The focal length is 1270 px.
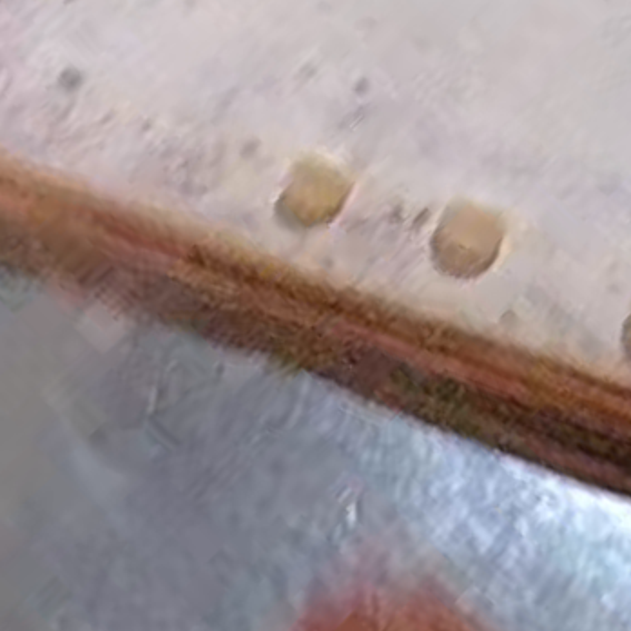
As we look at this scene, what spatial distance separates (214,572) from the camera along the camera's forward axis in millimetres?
558

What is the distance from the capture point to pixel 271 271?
62.8cm

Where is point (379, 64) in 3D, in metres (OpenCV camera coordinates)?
(0.035, -0.139, 0.698)

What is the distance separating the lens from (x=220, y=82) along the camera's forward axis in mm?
695

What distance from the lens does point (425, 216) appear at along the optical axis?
0.62 meters

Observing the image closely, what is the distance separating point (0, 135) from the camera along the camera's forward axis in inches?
26.67

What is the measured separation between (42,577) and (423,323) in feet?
0.66

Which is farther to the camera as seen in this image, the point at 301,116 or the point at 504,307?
the point at 301,116

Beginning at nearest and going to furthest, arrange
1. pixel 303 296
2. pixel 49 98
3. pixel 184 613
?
pixel 184 613, pixel 303 296, pixel 49 98

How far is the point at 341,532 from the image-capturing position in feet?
1.88

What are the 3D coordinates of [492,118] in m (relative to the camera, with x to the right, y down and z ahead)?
(0.094, -0.104, 0.667)

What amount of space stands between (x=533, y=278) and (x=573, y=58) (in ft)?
0.52

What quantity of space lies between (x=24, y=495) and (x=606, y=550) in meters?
0.26

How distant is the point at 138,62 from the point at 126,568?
0.28 m

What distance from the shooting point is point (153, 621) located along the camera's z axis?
0.55 m

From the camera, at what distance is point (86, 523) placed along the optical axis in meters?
0.58

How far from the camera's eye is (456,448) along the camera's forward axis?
1.968 feet

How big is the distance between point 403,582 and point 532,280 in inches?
5.93

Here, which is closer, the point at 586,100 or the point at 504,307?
the point at 504,307

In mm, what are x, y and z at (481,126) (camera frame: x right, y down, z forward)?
(88, -100, 665)

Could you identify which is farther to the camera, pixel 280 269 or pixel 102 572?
pixel 280 269

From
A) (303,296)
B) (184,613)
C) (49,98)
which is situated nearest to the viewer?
(184,613)

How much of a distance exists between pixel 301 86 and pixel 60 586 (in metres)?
0.29
